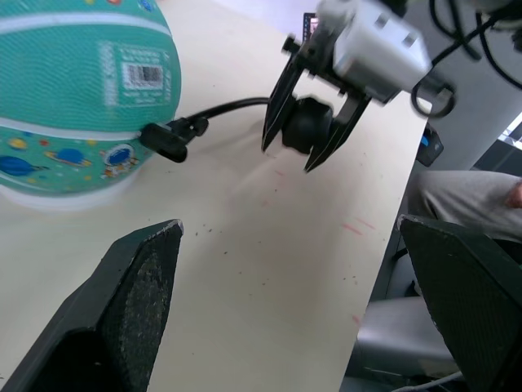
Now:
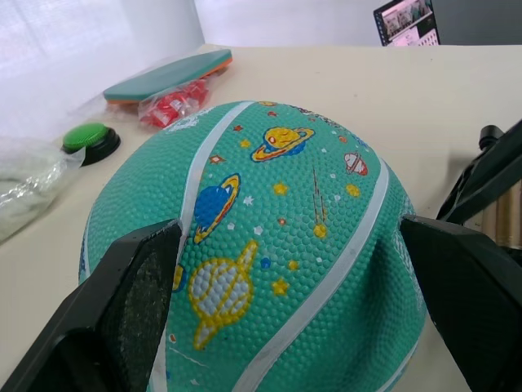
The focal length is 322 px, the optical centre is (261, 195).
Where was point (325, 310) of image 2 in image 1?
[45, 31]
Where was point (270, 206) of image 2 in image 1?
out of view
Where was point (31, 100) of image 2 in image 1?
out of view
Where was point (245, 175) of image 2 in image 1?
out of view
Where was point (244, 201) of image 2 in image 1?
out of view
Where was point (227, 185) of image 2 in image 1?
out of view
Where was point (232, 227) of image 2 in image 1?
out of view
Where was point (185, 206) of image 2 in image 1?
out of view
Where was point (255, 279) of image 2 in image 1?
out of view
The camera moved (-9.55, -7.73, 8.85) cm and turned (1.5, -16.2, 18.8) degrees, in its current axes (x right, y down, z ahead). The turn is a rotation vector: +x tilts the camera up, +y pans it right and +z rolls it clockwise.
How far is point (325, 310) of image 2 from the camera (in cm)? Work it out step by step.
Match in image 1: (45, 31)
Lens distortion: small
Corrected for the turn = (45, 31) rotated by (-1.5, 16.2, -18.8) degrees = (127, 117)
Parallax in x = 127 - 325 = -198 px
Pixels from centre = 127 - 261 = -134 px
Depth = (focal length · move right - pixels from centre · move ahead) / parallax = (322 · (-9.55) - (-134) · 8.85) / (-198) = (-3075.1 - (-1185.9)) / (-198) = -1889.2 / (-198) = 9.5 cm
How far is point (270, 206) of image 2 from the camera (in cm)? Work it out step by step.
Match in image 1: out of view, so can't triangulate
Depth ≈ 9.7 cm
